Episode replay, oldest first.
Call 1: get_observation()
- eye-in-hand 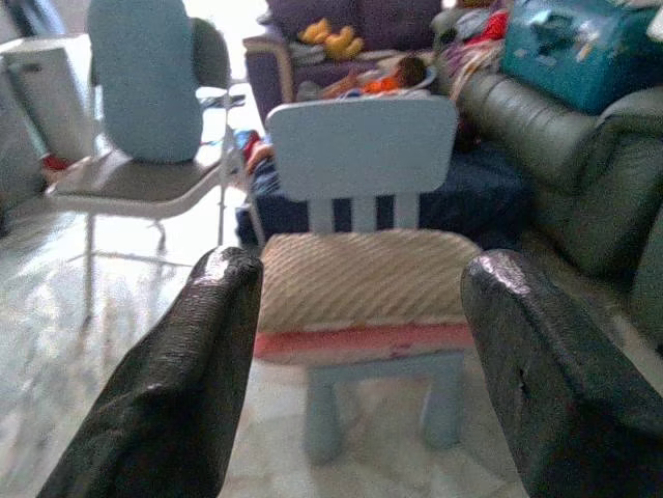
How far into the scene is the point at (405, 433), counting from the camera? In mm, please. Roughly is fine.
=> The depth is 924 mm.
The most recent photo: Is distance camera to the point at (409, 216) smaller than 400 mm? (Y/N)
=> N
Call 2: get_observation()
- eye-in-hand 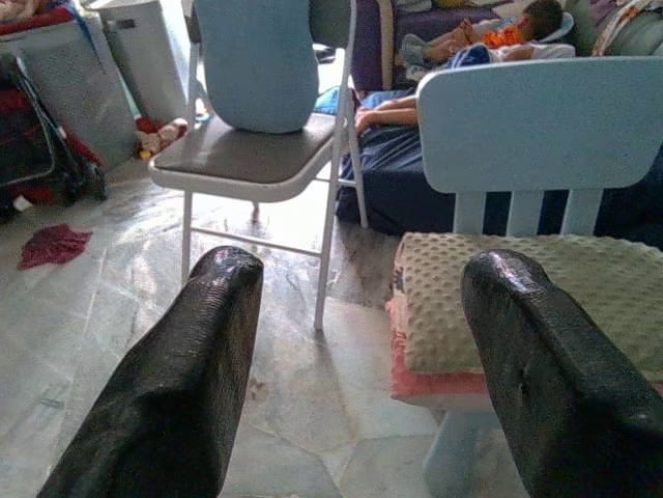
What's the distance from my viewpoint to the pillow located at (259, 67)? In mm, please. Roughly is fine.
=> Around 905 mm.
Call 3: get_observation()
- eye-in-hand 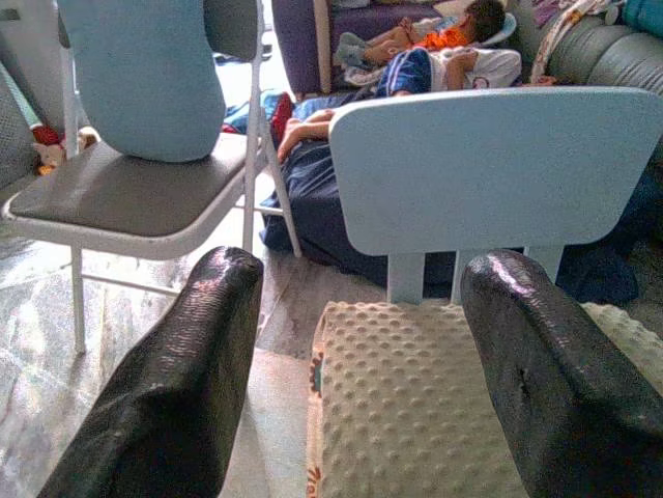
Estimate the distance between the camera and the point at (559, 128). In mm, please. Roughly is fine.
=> It's roughly 455 mm from the lens.
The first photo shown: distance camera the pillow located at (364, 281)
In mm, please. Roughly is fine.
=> The pillow located at (364, 281) sits about 703 mm away.
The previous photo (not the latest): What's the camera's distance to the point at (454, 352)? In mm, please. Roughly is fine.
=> The point at (454, 352) sits about 504 mm away.
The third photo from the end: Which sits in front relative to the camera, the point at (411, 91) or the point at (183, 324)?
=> Going with the point at (183, 324).
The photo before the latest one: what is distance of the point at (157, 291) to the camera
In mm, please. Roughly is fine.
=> 1205 mm, roughly.
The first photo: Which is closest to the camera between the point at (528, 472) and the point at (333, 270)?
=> The point at (528, 472).
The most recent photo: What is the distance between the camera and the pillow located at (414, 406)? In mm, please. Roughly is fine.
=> It's about 419 mm away.
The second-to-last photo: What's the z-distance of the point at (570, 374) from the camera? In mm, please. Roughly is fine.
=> 61 mm.
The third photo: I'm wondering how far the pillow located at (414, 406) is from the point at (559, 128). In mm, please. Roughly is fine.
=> About 330 mm apart.
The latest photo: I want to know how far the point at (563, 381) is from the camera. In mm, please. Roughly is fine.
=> I'd estimate 62 mm.
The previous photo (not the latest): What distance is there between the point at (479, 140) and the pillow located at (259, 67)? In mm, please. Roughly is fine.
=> Just about 520 mm.
